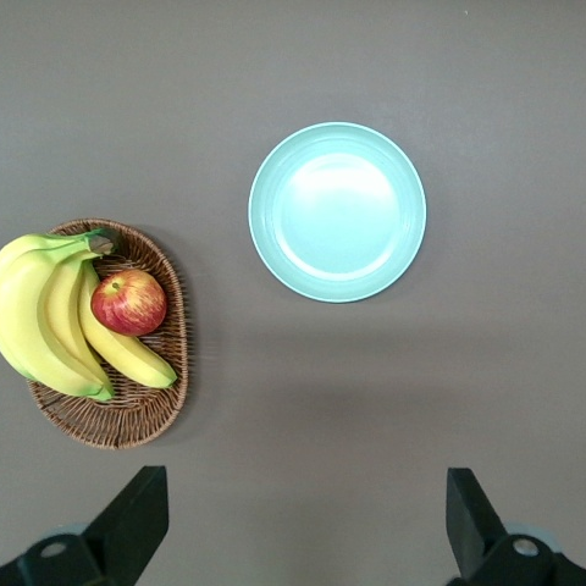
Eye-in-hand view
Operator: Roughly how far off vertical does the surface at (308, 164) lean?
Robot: 86°
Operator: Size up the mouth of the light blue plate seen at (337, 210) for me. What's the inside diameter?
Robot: 18.4 cm
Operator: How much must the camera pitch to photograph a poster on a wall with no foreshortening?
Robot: 78°
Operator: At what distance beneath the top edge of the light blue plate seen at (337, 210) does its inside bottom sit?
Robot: 1.6 cm
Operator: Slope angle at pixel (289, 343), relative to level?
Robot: 0°
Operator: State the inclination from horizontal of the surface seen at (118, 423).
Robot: 27°
